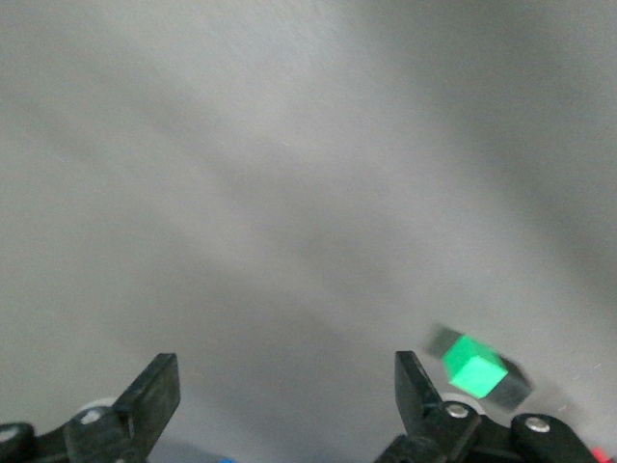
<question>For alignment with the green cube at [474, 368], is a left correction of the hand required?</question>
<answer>No.</answer>
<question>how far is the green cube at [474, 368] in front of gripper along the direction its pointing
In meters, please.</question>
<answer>0.159 meters.</answer>
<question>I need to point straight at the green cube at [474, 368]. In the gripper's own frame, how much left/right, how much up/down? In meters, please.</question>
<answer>0.155 meters right; 0.070 meters down.</answer>
